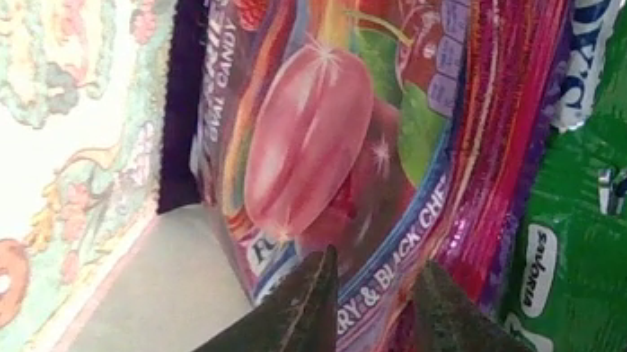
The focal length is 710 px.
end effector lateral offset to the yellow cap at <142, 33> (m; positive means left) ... No yellow cap in this image
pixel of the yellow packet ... Not in the image
